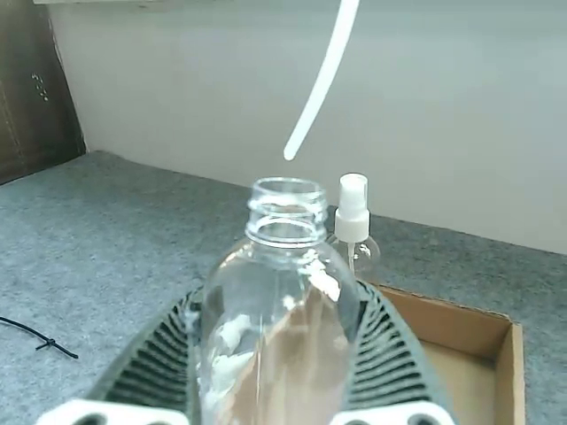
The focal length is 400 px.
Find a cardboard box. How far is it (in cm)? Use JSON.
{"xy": [473, 345], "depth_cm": 29.5}
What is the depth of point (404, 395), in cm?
8.1
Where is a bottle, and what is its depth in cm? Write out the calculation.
Position in the image: (282, 267)
Opposite edges: (203, 299), (358, 306)
Size in the image = sqrt((358 - 203)^2 + (306 - 299)^2) = 155 px
Actual size: about 4.1 cm
Depth = focal length * actual size / size in the image = 400 * 4.1 / 155 = 10.6 cm
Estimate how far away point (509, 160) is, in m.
0.395
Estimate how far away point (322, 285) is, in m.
0.104
